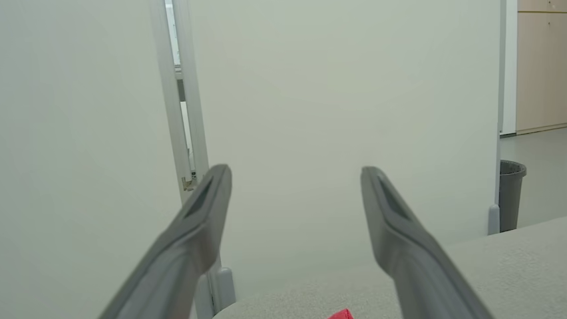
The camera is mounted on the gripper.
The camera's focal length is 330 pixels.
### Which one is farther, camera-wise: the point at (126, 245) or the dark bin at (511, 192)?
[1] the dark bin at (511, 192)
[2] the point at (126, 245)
[1]

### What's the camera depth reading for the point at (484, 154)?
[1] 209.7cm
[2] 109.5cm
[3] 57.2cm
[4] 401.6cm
[2]

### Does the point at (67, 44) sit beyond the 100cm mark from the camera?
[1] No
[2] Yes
[1]

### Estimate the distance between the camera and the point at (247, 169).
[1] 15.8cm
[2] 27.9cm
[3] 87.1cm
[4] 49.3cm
[3]

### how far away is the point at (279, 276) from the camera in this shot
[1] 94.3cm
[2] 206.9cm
[1]

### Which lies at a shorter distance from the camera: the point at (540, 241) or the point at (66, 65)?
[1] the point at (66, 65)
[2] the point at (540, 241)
[2]

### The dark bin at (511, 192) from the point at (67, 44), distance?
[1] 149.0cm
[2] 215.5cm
[1]

